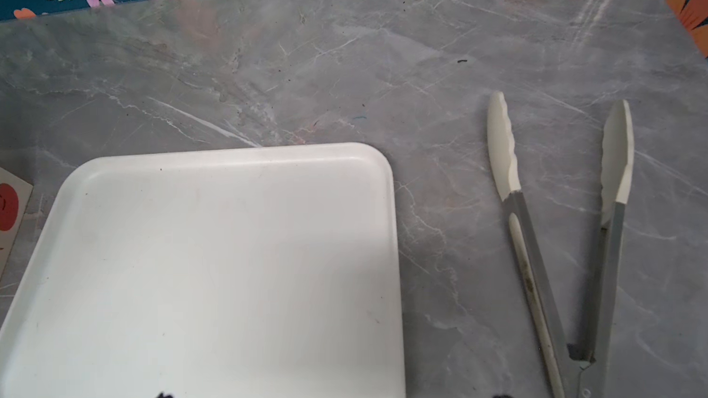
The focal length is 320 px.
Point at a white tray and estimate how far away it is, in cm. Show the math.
Position in the image: (210, 284)
Edge pixels: (12, 304), (400, 304)
Size in the image = 400 - 12 = 388 px
Physical size ~ 30.7 cm
Depth = focal length * physical size / size in the image = 320 * 30.7 / 388 = 25.3 cm
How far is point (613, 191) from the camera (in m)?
0.233
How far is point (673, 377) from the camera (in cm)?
19.6
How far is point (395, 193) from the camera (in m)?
0.269
